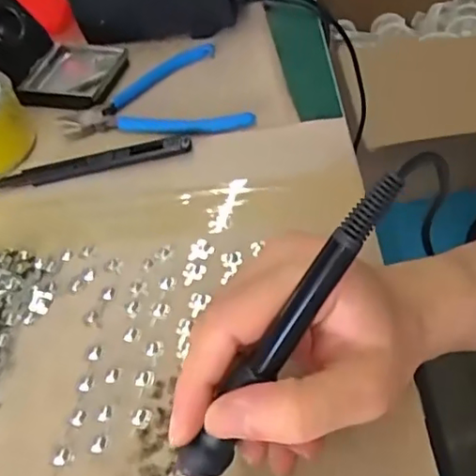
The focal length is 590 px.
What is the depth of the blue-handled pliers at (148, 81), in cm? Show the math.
Opposite edges: (64, 134), (215, 51)
Actual size across the view ≈ 13.6 cm
Size in the image = √((215 - 64)² + (134 - 51)²) = 172 px
Distance = focal length · actual size / size in the image = 590 · 13.6 / 172 = 46.7 cm
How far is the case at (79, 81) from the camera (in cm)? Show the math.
Opposite edges: (17, 97), (128, 51)
Actual size across the view ≈ 10.0 cm
Size in the image = √((128 - 17)² + (97 - 51)²) = 120 px
Distance = focal length · actual size / size in the image = 590 · 10.0 / 120 = 49.2 cm
